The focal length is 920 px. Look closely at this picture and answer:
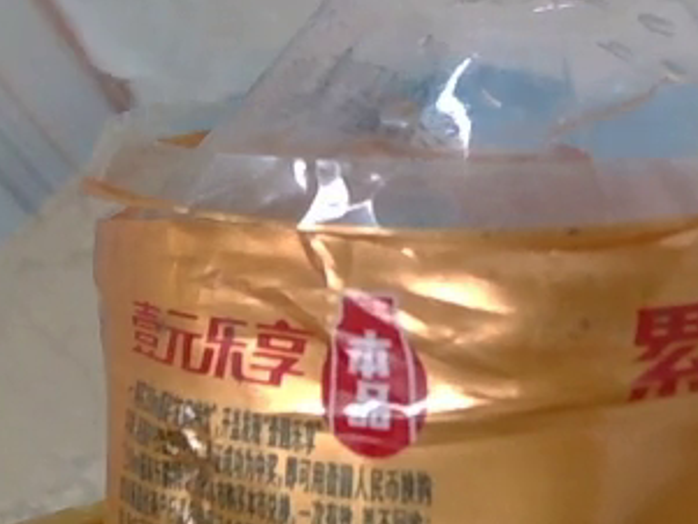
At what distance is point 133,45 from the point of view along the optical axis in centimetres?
21.8

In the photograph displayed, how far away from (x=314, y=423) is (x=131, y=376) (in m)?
0.01

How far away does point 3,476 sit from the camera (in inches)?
21.49

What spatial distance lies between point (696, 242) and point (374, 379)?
0.02 metres

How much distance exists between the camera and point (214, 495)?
5.1 centimetres

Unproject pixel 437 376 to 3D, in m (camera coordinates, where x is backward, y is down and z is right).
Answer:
(-0.045, 0.006, 0.004)

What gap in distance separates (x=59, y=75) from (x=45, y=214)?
125 mm

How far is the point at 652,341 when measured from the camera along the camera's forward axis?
1.73 inches

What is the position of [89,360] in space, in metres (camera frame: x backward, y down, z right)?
(-0.577, 0.057, -0.151)

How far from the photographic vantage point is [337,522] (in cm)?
4.8

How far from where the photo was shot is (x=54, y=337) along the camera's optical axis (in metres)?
0.60

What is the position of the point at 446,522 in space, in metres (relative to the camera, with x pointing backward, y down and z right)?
(-0.046, 0.013, 0.005)

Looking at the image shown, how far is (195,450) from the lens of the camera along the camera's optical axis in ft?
0.17

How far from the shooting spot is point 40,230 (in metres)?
0.68

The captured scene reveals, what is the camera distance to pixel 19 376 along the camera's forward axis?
0.59m

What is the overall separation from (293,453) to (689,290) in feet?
0.07
